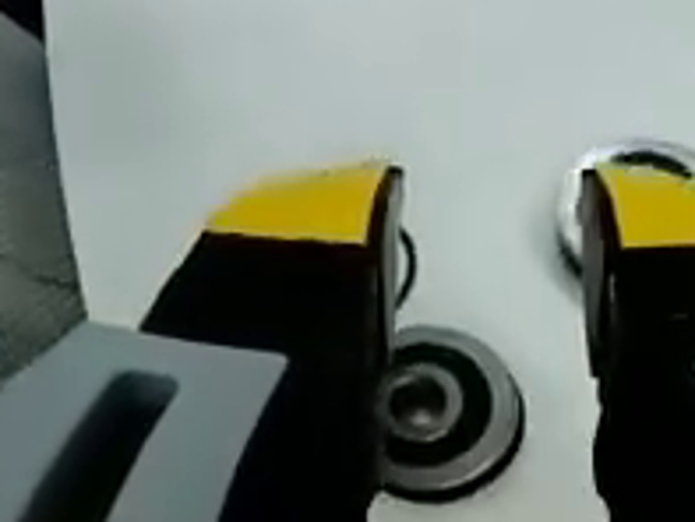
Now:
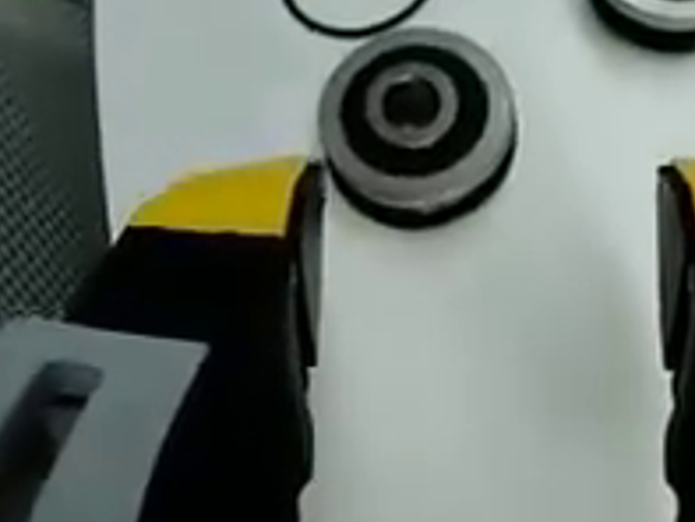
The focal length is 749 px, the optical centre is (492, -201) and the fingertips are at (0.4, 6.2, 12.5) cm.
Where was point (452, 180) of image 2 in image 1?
[465, 465]
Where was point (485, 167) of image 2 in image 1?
[496, 448]
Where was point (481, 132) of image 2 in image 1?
[488, 418]
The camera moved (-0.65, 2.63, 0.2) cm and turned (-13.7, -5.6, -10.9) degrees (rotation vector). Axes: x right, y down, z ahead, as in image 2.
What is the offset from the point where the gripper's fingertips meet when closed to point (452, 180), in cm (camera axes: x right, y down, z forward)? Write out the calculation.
In image 1: (465, 465)
Lens distortion: too large to triangulate
Depth by eye ≈ 13.6 cm
Right of the camera ≈ -0.8 cm
Down from the camera ≈ 7.6 cm
From the fingertips = (right, down, depth) - fingertips = (-0.8, 7.6, 13.6) - (0.4, 6.2, 12.5) = (-1.2, 1.4, 1.1) cm
Would closing now pinch that exact spot? maybe
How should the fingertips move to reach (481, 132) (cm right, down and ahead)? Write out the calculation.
In image 1: (488, 418)
Lens distortion: too large to triangulate
Depth by eye ≈ 14.2 cm
Right of the camera ≈ -0.2 cm
Down from the camera ≈ 6.8 cm
From the fingertips = (right, down, depth) - fingertips = (-0.2, 6.8, 14.2) - (0.4, 6.2, 12.5) = (-0.6, 0.6, 1.7) cm
Would closing now pinch that exact spot? no
